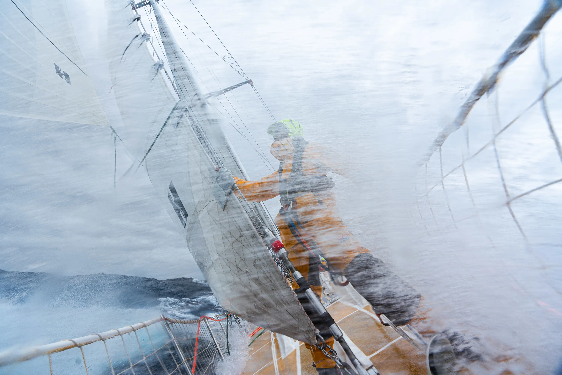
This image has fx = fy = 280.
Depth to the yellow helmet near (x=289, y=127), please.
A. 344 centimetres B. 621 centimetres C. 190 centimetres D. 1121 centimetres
C
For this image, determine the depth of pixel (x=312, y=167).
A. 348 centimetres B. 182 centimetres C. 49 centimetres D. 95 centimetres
B
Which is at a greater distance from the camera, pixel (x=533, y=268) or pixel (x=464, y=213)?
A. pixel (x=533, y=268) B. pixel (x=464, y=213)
B
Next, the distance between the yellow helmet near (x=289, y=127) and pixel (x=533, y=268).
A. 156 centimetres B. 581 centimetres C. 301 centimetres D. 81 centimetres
A
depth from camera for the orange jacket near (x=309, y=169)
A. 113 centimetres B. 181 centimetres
B
